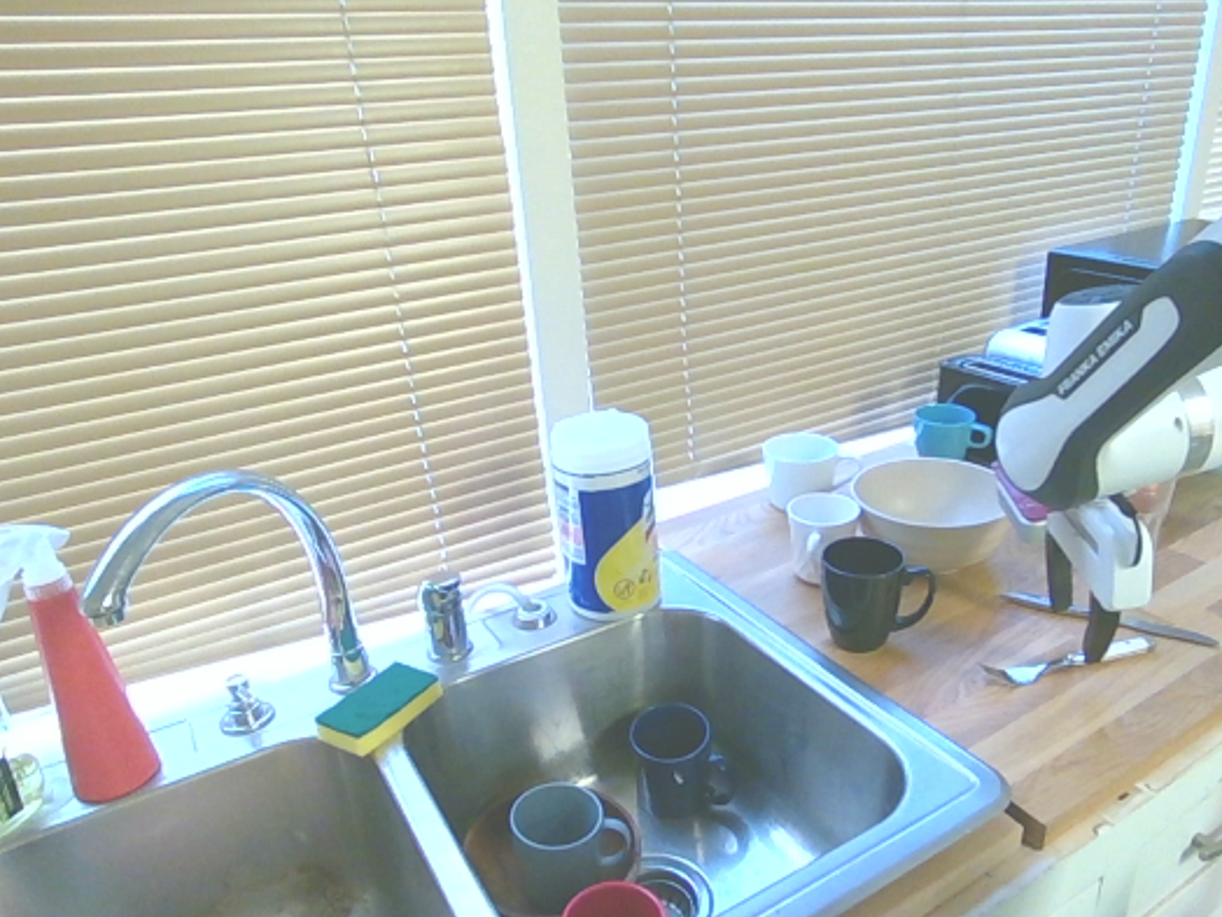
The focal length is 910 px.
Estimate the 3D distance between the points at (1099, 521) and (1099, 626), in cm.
11.9
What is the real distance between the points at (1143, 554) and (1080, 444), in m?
0.186
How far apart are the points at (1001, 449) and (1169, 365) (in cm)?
16.3
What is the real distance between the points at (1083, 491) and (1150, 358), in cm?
13.6
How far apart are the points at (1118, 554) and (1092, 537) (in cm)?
4.2
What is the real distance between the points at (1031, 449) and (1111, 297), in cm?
15.8
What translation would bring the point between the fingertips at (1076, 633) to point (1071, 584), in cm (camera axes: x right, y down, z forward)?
0.5, -4.6, 2.1
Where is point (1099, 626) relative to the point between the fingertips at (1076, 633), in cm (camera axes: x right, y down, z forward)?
-1.3, -1.9, -7.4
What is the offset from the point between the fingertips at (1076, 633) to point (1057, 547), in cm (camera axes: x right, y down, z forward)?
-1.8, -8.5, 0.0
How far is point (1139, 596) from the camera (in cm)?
75.8
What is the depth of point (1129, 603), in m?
0.761
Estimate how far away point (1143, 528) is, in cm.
74.9
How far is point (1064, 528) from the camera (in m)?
0.845
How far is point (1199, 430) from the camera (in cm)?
65.1
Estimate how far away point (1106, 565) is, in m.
0.758
